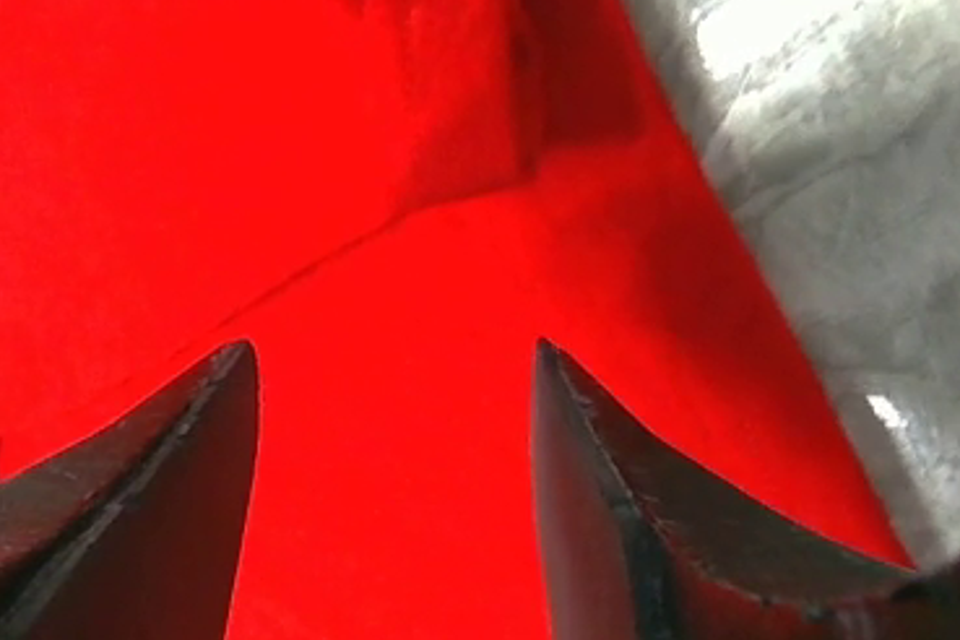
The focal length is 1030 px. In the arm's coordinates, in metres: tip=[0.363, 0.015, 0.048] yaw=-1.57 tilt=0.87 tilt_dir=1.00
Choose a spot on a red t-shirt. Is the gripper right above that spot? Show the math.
Red t-shirt: pixel (277, 120)
Spot straight below the gripper: (536, 295)
Error right in the picture: about -0.065 m
Error up in the picture: about 0.016 m
Picture right, in the arm's axes = (cos(yaw), sin(yaw)) = (cos(-1.57), sin(-1.57)) = (0.001, -1.000)
Picture up, in the arm's axes = (-sin(yaw), cos(yaw)) = (1.000, 0.001)
Move = error right * picture right + error up * picture up = -0.065 * (0.001, -1.000) + 0.016 * (1.000, 0.001) = (0.016, 0.065) m
Target = tip + move = (0.363, 0.015) + (0.016, 0.065) = (0.379, 0.080) m
Distance to move = sqrt(0.016^2 + 0.065^2) = 0.067 m
Lined up (within 0.02 m)? 0.067 >= 0.02, so no
